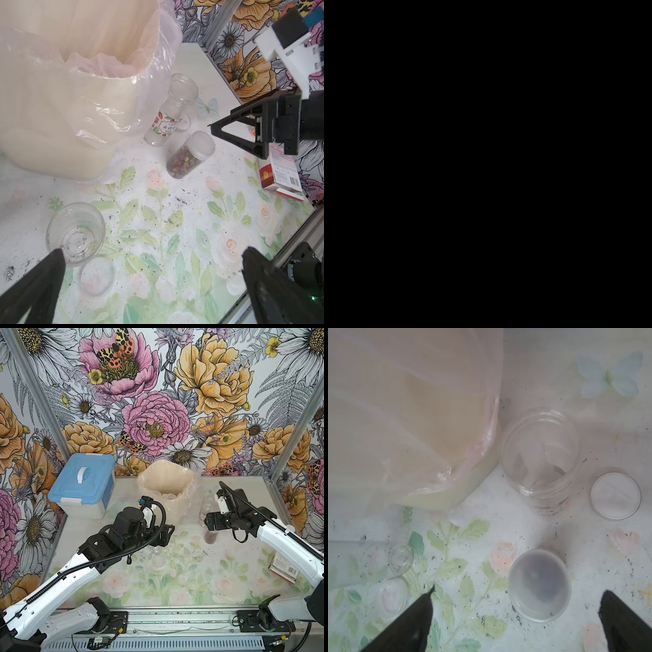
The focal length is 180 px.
**In terms of distance to the camera, which is greater: the point at column 593, row 454 or the lidded jar at pixel column 539, row 584?**
The point at column 593, row 454.

**Guess how far the point at column 517, row 630 is from the lens. Report lengths in inches.**
Around 9.8 inches.

**Quick check: how far is the point at column 404, row 549 from the lidded jar at pixel column 539, row 584? Report lengths in inches.**
Around 11.0 inches.

**Are the camera and the point at column 349, row 625 separated by more than 20 inches?**
No.

**Is the point at column 404, row 549 more remote from the camera than the point at column 581, row 634?**
Yes.

**Estimate the distance from the camera to the point at column 621, row 424. Report lengths in inches.**
Around 10.4 inches.

**Please give distance of the point at column 517, row 630 from the point at column 593, row 454. Report lengths in inches.**
Around 10.7 inches.

**Along the viewing direction, how far away is the point at column 635, row 548? Report lengths in inches.**
Around 8.6 inches.

